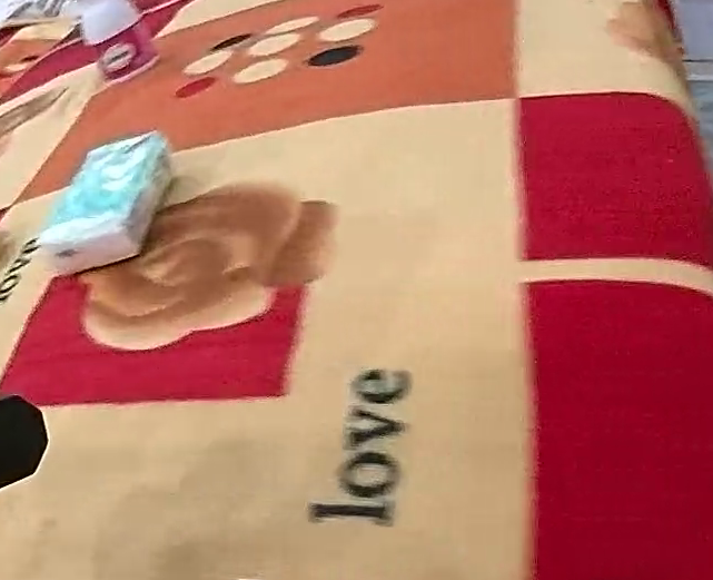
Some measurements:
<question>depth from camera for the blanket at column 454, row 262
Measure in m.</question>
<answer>About 0.245 m.</answer>
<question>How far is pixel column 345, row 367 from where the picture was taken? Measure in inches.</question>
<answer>About 8.8 in.</answer>
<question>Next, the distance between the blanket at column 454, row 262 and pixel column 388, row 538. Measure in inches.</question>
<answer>About 4.2 in.</answer>
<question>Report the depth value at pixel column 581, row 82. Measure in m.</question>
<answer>About 0.319 m.</answer>
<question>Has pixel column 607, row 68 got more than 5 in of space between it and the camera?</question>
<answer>Yes.</answer>
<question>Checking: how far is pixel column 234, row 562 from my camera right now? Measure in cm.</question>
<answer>About 18.1 cm.</answer>
